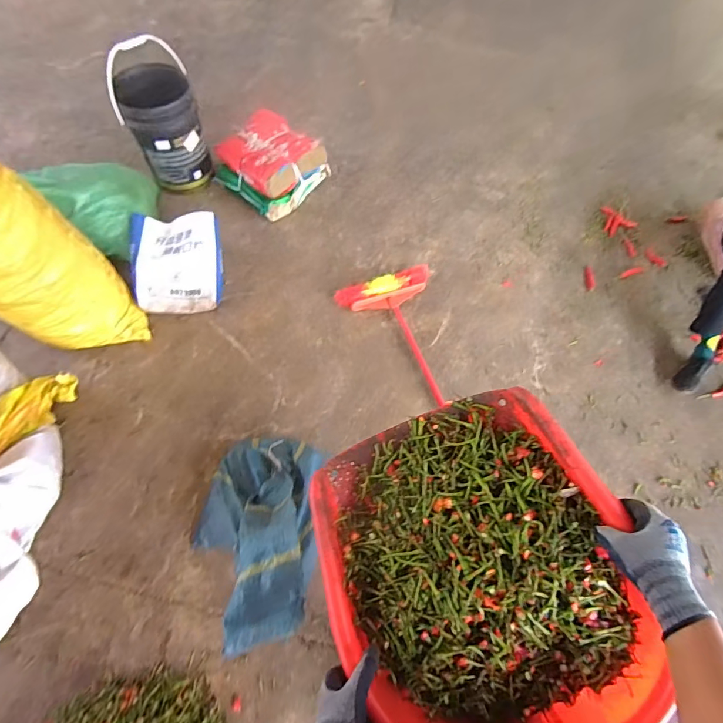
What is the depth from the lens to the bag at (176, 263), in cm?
163.9
